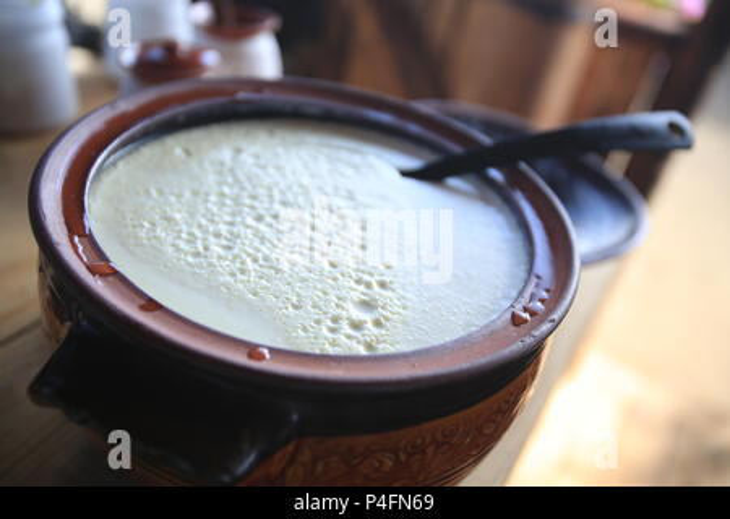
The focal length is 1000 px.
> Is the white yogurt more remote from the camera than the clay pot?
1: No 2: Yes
2: Yes
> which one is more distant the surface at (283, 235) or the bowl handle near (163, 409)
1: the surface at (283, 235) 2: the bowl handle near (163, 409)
1: the surface at (283, 235)
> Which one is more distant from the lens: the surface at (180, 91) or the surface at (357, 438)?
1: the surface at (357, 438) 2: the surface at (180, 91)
2: the surface at (180, 91)
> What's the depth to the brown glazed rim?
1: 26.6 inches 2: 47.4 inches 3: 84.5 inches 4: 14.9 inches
4: 14.9 inches
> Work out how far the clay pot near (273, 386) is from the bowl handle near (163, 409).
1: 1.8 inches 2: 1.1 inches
1: 1.8 inches
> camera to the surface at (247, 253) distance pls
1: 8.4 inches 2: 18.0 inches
2: 18.0 inches
